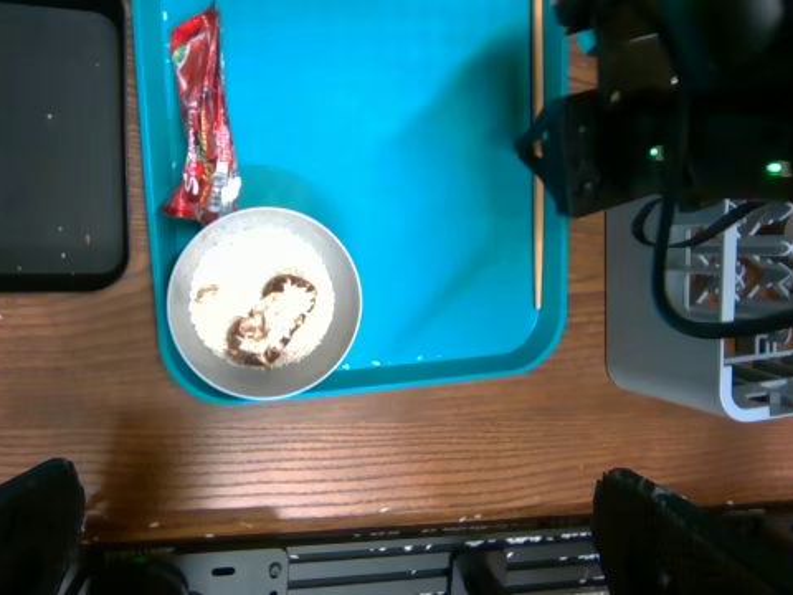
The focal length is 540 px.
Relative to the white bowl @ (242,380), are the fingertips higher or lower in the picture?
Lower.
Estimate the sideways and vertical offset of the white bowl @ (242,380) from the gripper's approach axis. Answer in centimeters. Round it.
6 cm left / 13 cm down.
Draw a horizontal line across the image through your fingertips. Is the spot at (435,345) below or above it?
Above.
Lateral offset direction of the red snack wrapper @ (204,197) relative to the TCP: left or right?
Left.
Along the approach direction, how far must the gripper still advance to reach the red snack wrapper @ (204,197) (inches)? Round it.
10 in.
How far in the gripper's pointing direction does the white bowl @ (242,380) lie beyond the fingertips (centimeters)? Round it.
22 cm.
